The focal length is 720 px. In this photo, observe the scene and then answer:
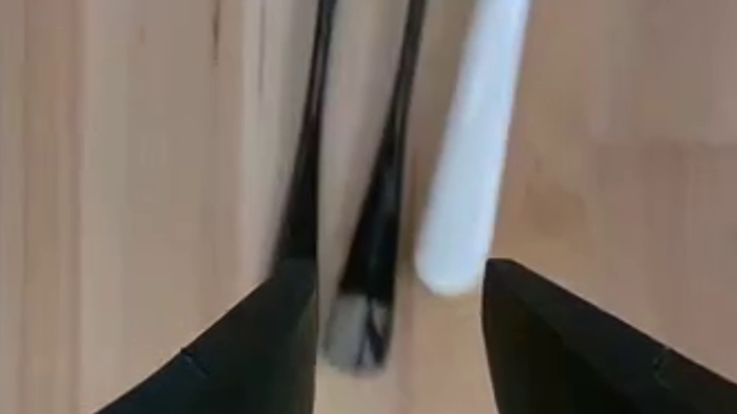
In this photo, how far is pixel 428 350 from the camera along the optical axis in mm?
199

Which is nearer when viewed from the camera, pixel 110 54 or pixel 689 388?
pixel 689 388

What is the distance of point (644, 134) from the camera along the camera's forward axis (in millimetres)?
192

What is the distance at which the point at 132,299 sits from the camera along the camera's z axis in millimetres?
200

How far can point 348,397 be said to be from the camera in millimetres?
200

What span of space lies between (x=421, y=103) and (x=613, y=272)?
6.8 centimetres

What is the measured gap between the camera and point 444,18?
0.629 feet

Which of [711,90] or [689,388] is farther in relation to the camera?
[711,90]

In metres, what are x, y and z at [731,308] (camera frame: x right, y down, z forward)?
(0.095, 0.026, 0.193)

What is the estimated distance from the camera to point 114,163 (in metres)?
0.198

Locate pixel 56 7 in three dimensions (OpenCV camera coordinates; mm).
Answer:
(-86, -55, 194)

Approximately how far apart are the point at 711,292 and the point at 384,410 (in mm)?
92

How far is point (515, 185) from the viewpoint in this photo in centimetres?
19.4

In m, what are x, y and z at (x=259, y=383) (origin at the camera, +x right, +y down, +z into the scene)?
(-0.010, 0.016, 0.068)

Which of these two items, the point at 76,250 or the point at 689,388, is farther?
the point at 76,250

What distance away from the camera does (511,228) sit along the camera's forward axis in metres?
0.195

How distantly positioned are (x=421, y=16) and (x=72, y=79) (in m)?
0.097

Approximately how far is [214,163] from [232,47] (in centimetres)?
3.2

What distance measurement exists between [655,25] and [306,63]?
92mm

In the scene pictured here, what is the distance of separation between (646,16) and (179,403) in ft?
0.550

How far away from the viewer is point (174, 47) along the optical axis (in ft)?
0.641
